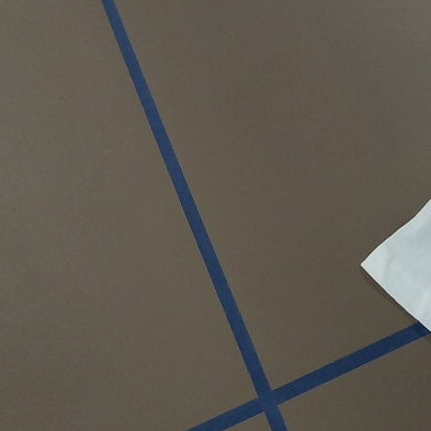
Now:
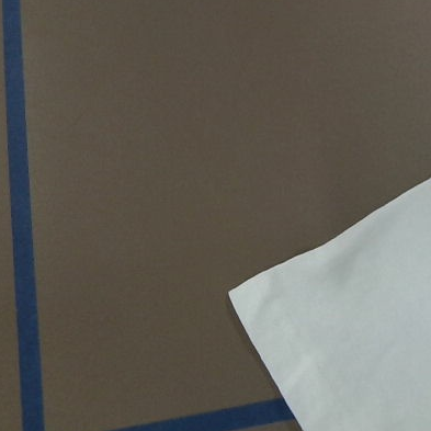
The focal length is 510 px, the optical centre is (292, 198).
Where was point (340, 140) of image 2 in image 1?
[404, 144]
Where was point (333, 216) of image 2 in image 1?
[415, 196]
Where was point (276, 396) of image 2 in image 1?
[413, 322]
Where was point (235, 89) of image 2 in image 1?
[323, 128]
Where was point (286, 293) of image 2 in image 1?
[399, 254]
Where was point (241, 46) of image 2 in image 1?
[318, 98]
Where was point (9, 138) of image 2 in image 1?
[182, 201]
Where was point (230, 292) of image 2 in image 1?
[362, 263]
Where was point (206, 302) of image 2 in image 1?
[348, 273]
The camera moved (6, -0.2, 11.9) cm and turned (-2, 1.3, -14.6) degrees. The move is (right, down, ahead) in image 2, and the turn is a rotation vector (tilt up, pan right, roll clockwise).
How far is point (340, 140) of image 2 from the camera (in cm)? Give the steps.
Same point in image 1: (404, 144)
Lens distortion: small
Without the rotation = (404, 144) rotated by (2, -1.3, 14.6) degrees = (405, 155)
Shift in x = 405 - 340 = 65 px
Pixels from centre = 405 - 292 = 113 px
Depth = (focal length * move right - pixels from centre * move ahead) / shift = (510 * 6 - 113 * 11.9) / 65 = (3060 - 1344.7) / 65 = 1715.3 / 65 = 26.4 cm
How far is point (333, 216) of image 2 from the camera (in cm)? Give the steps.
Same point in image 1: (415, 196)
Lens distortion: small
Without the rotation = (415, 196) rotated by (2, -1.3, 14.6) degrees = (402, 208)
Shift in x = 402 - 333 = 69 px
Pixels from centre = 402 - 292 = 110 px
Depth = (focal length * move right - pixels from centre * move ahead) / shift = (510 * 6 - 110 * 11.9) / 69 = (3060 - 1309) / 69 = 1751 / 69 = 25.4 cm
